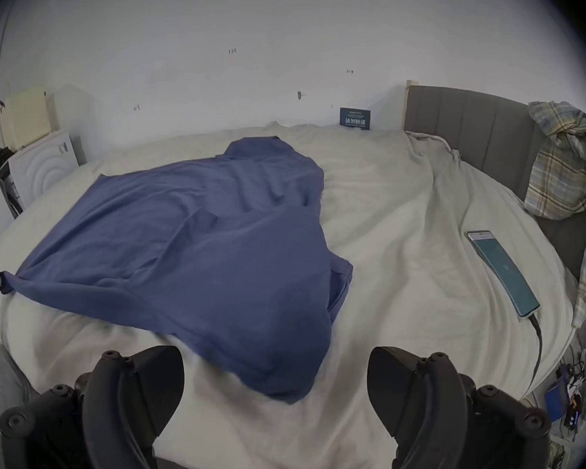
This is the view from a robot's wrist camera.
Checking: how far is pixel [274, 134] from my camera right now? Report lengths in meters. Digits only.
0.741
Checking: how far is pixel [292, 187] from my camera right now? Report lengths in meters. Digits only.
0.327
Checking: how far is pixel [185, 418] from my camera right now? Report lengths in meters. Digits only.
0.097
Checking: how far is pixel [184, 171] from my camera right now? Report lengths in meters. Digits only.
0.412
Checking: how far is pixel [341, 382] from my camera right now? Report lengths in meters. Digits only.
0.124
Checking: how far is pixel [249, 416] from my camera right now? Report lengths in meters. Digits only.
0.105
